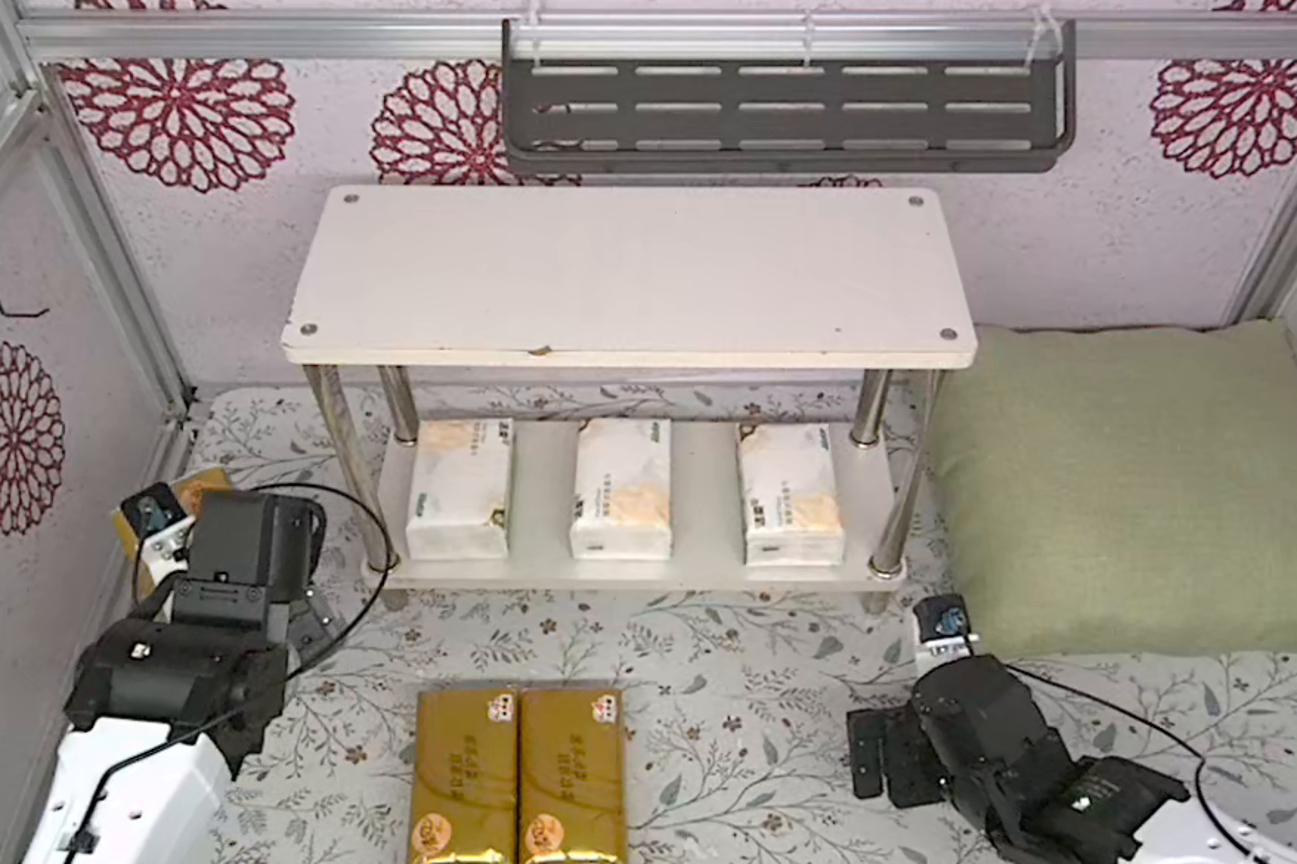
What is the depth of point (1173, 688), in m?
0.999
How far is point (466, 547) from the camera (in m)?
0.991
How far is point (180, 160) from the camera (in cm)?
105.5
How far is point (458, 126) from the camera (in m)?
1.036
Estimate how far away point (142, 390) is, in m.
1.232
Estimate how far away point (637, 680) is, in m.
1.007
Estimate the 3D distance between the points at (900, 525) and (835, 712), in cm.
17.9
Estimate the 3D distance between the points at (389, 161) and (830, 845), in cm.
75.1
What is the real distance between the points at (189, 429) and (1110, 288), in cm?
103.0
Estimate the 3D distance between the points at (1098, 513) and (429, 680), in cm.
61.6
